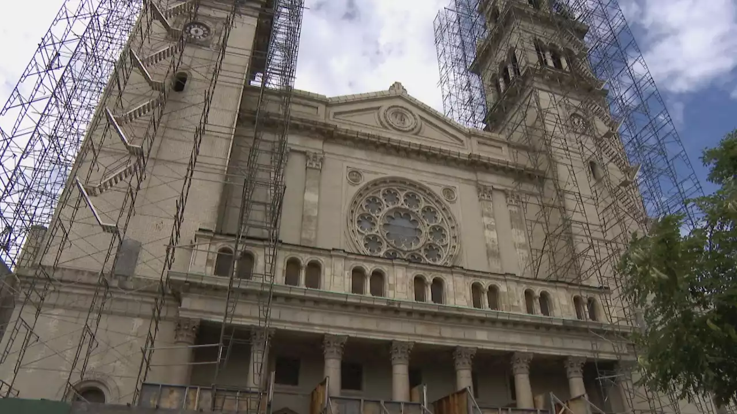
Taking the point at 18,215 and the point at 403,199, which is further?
the point at 403,199

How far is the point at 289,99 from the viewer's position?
77.7 feet

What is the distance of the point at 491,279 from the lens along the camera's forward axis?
21047mm

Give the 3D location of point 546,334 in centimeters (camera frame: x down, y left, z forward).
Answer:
(451, -625, 2012)

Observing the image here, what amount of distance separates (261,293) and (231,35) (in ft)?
47.0

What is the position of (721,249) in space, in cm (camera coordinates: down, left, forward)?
(92, -768, 1245)

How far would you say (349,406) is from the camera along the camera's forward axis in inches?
570

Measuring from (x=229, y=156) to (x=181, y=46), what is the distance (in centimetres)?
493

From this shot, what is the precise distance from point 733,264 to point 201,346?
42.2 ft

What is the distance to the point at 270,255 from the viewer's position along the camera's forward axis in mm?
18531

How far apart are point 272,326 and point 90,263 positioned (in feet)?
21.2

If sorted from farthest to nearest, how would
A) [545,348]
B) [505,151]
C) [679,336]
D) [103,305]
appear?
[505,151] > [545,348] > [103,305] > [679,336]

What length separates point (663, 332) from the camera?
12422mm

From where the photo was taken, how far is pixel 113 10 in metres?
24.9

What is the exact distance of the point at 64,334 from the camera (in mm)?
16891

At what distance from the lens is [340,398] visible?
1441cm

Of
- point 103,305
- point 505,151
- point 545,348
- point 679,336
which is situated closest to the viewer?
point 679,336

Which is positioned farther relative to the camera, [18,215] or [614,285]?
[614,285]

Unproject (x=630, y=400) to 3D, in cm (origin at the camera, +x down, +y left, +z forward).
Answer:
(688, -931, 2031)

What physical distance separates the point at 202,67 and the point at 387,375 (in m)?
15.2

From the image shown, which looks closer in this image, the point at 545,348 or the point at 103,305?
the point at 103,305

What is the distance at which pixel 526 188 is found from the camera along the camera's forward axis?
28156mm

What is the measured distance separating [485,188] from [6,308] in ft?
64.2
